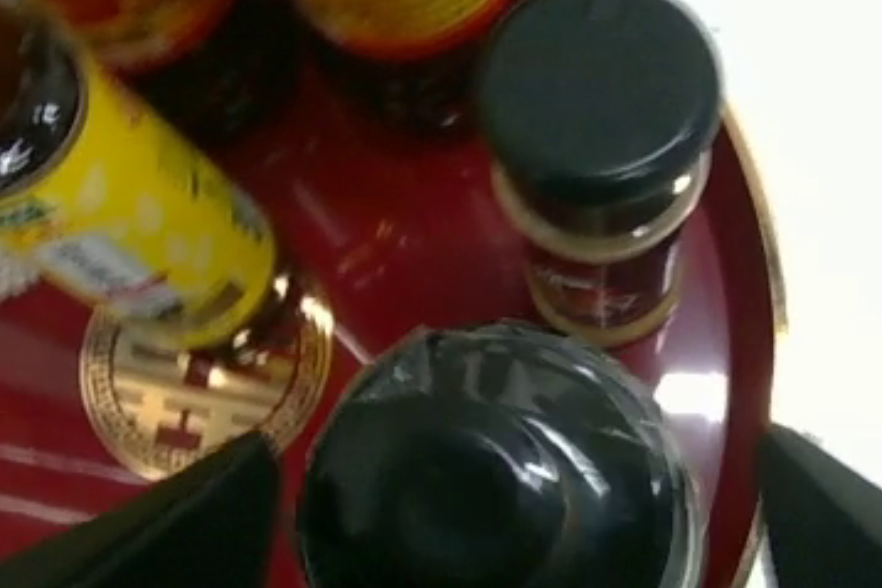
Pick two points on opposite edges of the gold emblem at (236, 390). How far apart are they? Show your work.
Real size ≈ 6.7 cm
Edges: (83, 399), (324, 385)
Size in pixels = √((324 - 83)² + (399 - 385)²) = 241 px
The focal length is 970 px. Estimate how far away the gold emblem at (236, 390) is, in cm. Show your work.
Depth = focal length × real size / size in pixels = 970 × 6.7 / 241 = 27.0 cm
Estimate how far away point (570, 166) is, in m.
0.152
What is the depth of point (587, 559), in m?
0.116
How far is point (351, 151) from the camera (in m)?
0.273
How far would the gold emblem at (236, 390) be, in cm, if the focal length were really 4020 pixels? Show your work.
Depth = focal length × real size / size in pixels = 4020 × 6.7 / 241 = 111.8 cm
